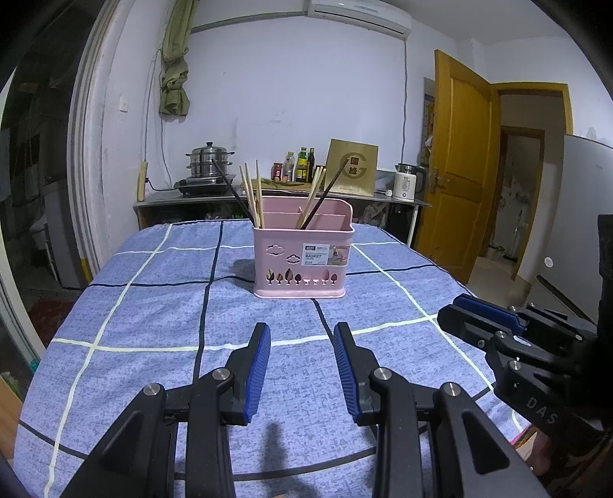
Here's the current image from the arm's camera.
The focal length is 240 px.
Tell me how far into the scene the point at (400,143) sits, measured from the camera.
1.6 meters.
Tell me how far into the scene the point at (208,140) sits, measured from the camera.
1.4 meters.
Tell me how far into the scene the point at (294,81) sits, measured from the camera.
1.3 meters.
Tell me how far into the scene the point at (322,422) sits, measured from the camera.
0.2 meters.
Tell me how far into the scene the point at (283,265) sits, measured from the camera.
0.3 meters.
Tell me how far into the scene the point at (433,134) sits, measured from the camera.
1.2 meters.
